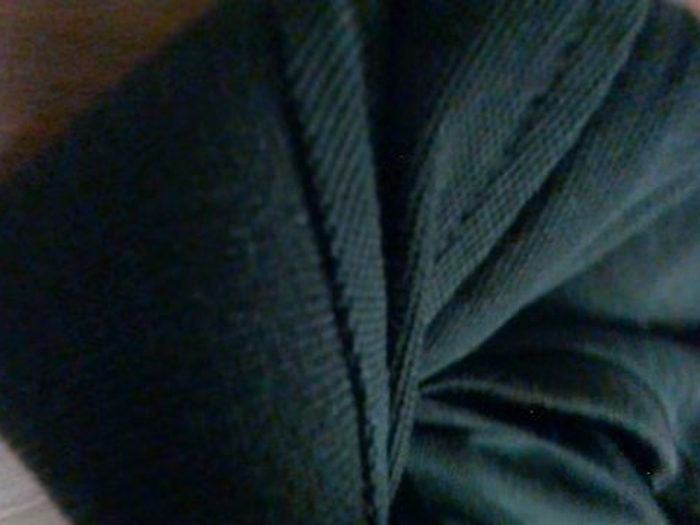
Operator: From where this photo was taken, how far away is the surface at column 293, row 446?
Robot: 7.1 cm
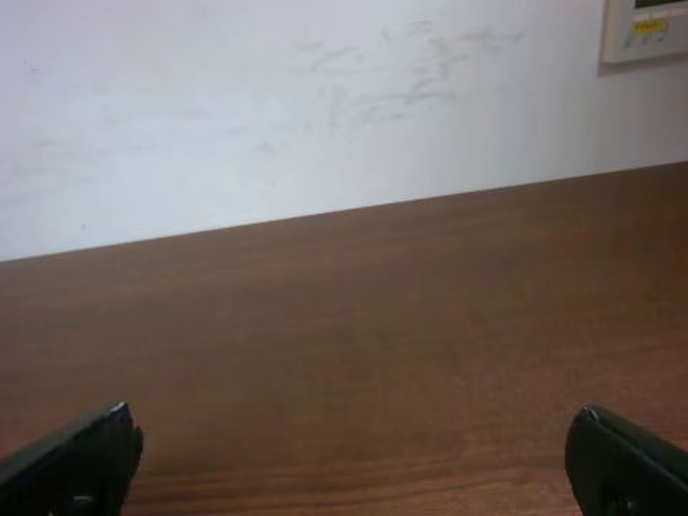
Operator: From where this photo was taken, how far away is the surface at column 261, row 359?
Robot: 38.6 cm
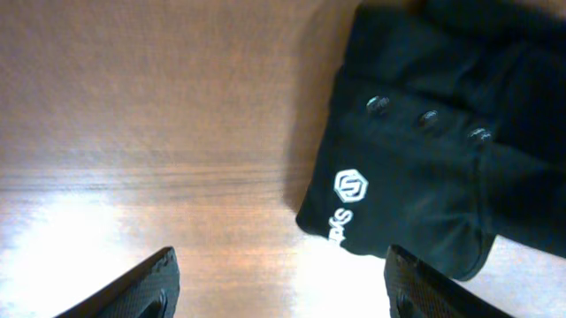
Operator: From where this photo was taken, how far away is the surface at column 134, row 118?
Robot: 21.1 cm
